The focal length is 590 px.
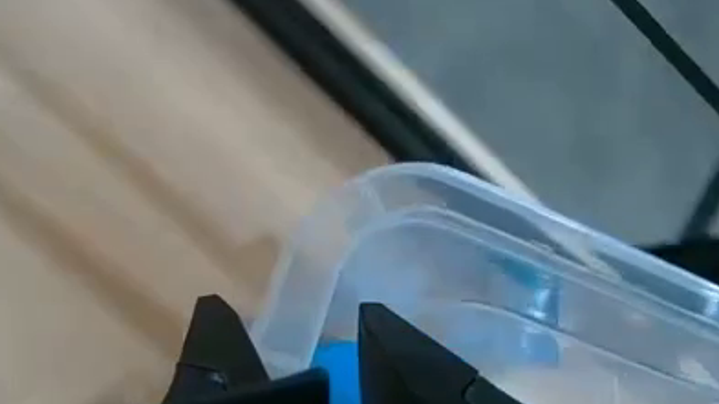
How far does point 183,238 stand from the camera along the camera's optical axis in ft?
0.828

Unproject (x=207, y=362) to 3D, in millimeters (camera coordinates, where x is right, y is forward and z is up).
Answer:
(-21, 78, -22)

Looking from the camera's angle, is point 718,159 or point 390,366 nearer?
point 390,366

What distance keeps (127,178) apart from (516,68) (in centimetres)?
135.7

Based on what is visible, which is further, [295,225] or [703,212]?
[703,212]

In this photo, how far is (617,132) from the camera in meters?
1.565

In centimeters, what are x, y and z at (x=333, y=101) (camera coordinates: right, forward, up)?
(-1.3, 29.4, 4.9)

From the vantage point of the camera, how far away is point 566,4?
159.3cm

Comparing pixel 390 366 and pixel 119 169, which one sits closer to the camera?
pixel 390 366

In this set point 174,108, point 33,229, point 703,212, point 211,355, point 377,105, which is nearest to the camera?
point 211,355

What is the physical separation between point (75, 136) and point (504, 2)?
1428 mm

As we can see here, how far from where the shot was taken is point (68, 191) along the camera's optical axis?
238 millimetres

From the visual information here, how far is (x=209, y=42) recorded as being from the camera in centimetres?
27.6

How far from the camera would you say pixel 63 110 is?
244 millimetres

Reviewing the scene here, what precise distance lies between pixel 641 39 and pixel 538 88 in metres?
0.401

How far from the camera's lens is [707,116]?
1.710m

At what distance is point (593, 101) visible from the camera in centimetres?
155.3

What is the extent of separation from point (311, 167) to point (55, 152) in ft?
0.371

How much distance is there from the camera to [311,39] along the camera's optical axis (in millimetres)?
286

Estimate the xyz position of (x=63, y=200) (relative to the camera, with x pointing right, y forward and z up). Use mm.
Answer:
(-123, 236, 1)

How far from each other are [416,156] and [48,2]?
0.597 ft

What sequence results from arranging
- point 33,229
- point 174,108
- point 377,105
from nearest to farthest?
point 33,229 → point 174,108 → point 377,105

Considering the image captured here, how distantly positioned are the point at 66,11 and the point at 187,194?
9.6 centimetres
